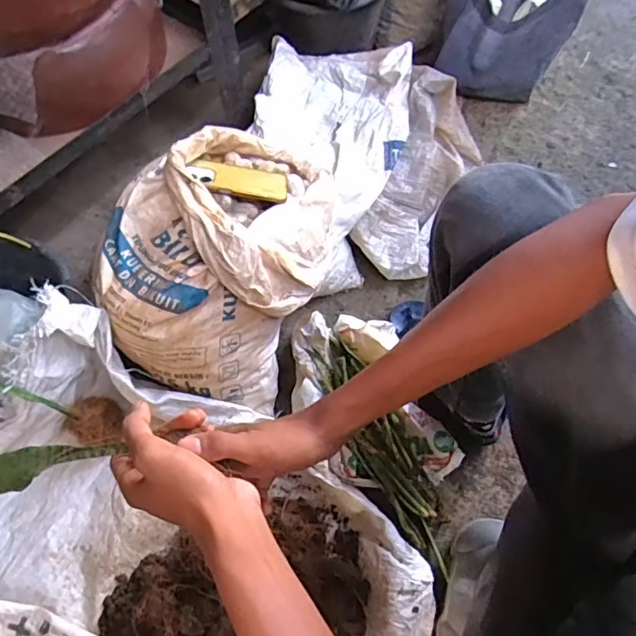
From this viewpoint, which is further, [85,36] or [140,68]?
[140,68]

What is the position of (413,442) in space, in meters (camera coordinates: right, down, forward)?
(0.150, 0.201, 0.833)

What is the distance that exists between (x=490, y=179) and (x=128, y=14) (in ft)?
1.900

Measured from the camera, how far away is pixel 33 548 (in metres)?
0.776

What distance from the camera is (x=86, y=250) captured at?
104.5 centimetres

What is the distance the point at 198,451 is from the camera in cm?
36.5

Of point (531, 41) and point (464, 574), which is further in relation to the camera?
point (531, 41)

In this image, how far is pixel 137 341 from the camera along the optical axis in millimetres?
753

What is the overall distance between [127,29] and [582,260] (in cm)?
68.4

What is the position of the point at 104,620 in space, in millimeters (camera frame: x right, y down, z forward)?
(-313, 442, 726)

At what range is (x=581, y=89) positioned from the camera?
1168 millimetres

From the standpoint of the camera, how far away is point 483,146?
110.5cm

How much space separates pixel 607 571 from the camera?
472 mm

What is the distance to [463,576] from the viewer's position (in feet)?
2.295

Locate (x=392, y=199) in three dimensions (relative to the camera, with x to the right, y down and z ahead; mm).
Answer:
(137, -221, 995)

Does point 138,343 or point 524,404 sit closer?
point 524,404

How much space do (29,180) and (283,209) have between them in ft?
1.207

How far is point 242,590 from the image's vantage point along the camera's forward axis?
308 millimetres

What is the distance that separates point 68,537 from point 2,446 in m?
0.176

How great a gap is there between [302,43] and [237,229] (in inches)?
25.80

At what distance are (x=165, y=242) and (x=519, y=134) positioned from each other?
0.789 metres

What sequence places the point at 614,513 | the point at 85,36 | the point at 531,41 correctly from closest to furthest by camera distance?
the point at 614,513, the point at 85,36, the point at 531,41

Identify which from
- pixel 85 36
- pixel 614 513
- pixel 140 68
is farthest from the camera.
pixel 140 68
